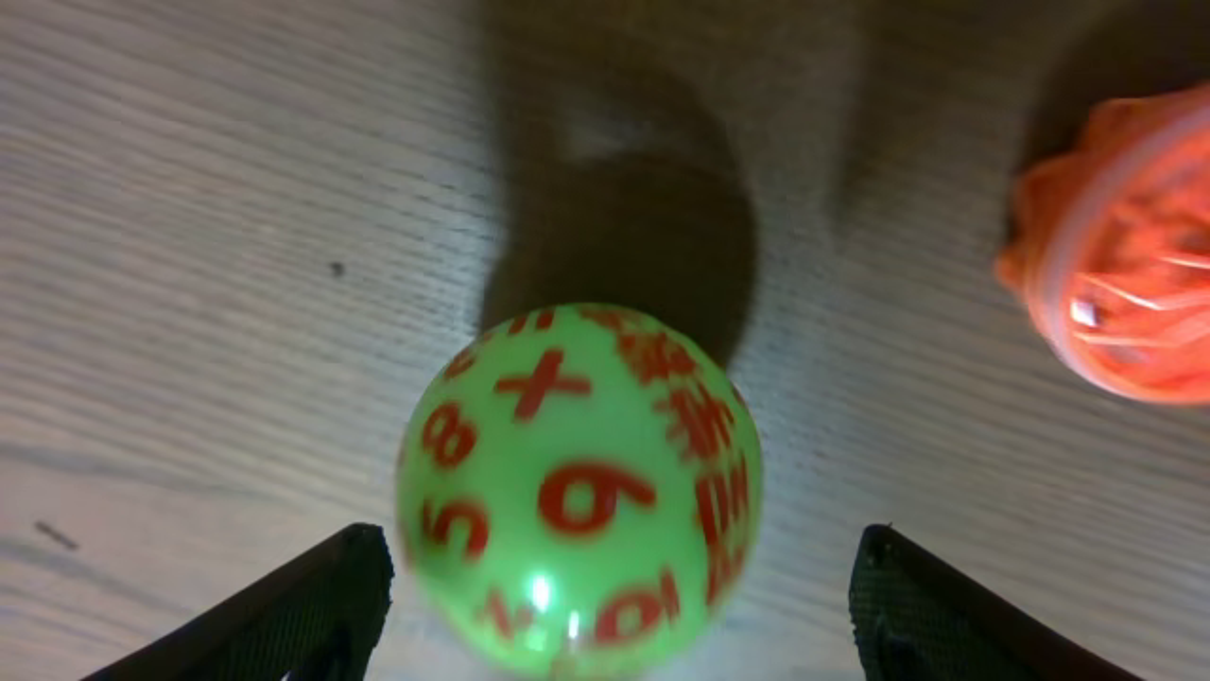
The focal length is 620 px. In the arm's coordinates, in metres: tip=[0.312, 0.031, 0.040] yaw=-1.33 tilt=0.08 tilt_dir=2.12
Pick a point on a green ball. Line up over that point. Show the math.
Green ball: at (577, 481)
Going straight down, the gripper lands at: (603, 558)
Offset right in the picture ≈ -0.003 m
Offset up in the picture ≈ 0.019 m
Picture right, in the arm's axes = (cos(yaw), sin(yaw)) = (cos(-1.33), sin(-1.33)) = (0.238, -0.971)
Picture up, in the arm's axes = (-sin(yaw), cos(yaw)) = (0.971, 0.238)
Move = offset right × picture right + offset up × picture up = -0.003 × (0.238, -0.971) + 0.019 × (0.971, 0.238) = (0.018, 0.007) m
New position = tip + move = (0.312, 0.031) + (0.018, 0.007) = (0.330, 0.038) m
Distance to move = √(0.018² + 0.007²) = 0.019 m
Lined up before moving (within 0.02 m)? 0.019 < 0.02, so yes
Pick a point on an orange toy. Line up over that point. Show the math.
Orange toy: at (1103, 265)
Going straight down, the gripper lands at: (603, 558)
Offset right in the picture ≈ 0.078 m
Offset up in the picture ≈ 0.041 m
Picture right, in the arm's axes = (cos(yaw), sin(yaw)) = (cos(-1.33), sin(-1.33)) = (0.238, -0.971)
Picture up, in the arm's axes = (-sin(yaw), cos(yaw)) = (0.971, 0.238)
Move = offset right × picture right + offset up × picture up = 0.078 × (0.238, -0.971) + 0.041 × (0.971, 0.238) = (0.058, -0.066) m
New position = tip + move = (0.312, 0.031) + (0.058, -0.066) = (0.370, -0.035) m
Distance to move = √(0.058² + (-0.066)²) = 0.088 m
Lined up before moving (within 0.02 m)? 0.088 ≥ 0.02, so no
